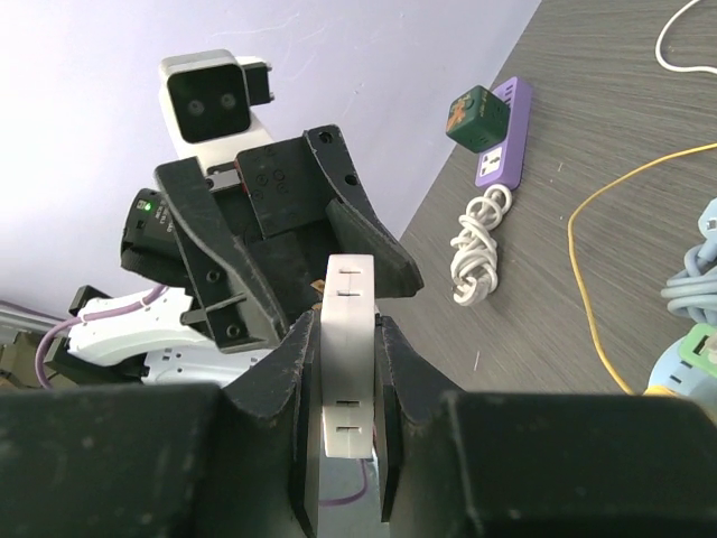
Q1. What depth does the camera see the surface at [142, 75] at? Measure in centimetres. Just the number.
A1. 63.5

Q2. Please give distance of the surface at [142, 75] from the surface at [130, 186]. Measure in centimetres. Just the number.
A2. 17.4

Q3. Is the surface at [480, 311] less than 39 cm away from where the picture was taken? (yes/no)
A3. no

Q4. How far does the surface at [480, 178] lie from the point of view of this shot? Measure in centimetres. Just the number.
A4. 57.3

